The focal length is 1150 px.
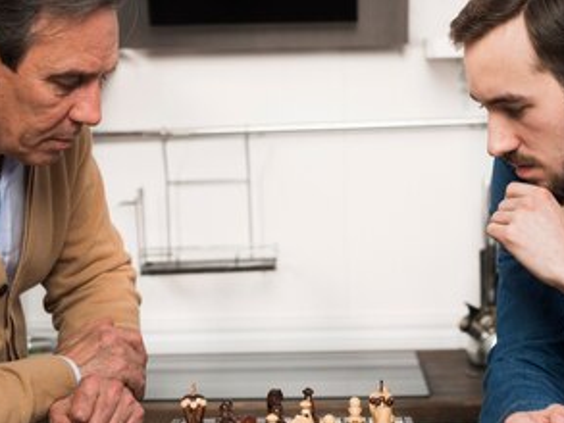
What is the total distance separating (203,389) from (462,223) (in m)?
0.81

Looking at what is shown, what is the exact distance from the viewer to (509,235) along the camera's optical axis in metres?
1.54

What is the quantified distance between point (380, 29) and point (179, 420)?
4.74 ft

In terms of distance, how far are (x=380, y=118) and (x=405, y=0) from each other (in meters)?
0.31

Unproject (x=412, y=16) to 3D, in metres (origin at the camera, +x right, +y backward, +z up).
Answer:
(0.33, -2.88, 0.49)

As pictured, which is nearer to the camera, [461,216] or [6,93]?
[6,93]

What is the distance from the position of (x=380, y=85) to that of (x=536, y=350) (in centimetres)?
136

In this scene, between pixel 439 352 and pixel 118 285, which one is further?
pixel 439 352

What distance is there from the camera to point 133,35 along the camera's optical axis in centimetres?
281

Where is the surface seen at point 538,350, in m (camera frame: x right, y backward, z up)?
(0.37, -1.66, -0.20)

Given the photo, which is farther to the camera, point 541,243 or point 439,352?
point 439,352

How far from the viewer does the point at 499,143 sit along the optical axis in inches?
62.2

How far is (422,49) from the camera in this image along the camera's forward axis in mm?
2882

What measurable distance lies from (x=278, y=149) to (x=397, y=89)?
34 centimetres

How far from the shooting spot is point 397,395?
8.22ft

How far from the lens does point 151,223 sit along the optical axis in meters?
2.97

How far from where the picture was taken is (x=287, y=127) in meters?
2.91

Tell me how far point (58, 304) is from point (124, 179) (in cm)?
93

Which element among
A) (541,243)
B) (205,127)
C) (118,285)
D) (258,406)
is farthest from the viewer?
(205,127)

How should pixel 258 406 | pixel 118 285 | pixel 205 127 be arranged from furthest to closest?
pixel 205 127, pixel 258 406, pixel 118 285

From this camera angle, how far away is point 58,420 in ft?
5.27

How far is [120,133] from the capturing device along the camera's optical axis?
9.63 feet

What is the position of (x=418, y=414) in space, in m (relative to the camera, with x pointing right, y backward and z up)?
(0.29, -2.47, -0.43)
